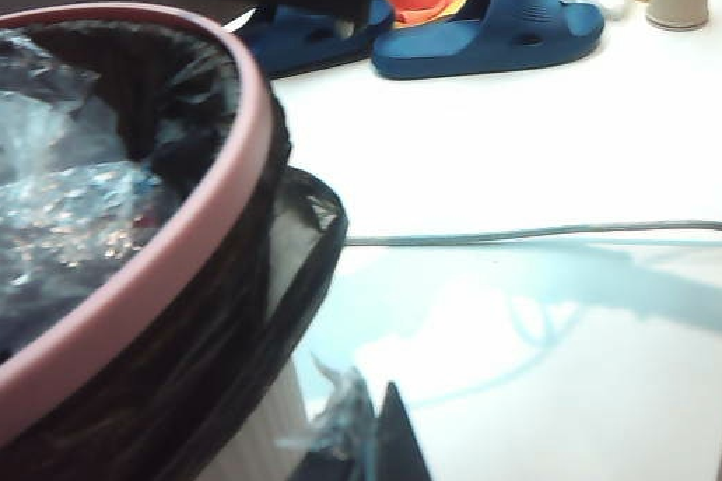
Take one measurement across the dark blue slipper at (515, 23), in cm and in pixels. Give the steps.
True size ≈ 26.8 cm
Opposite edges: (382, 34), (601, 16)
Size in the image = √((601 − 382)² + (34 − 16)²) = 220 px
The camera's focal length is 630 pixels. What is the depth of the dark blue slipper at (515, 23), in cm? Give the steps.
Depth = focal length × true size ÷ size in the image = 630 × 26.8 ÷ 220 = 76.7 cm
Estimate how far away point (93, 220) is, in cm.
17.4
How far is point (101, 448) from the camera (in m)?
0.151
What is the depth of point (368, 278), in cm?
50.2
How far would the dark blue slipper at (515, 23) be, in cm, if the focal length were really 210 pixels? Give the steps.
Depth = focal length × true size ÷ size in the image = 210 × 26.8 ÷ 220 = 25.6 cm
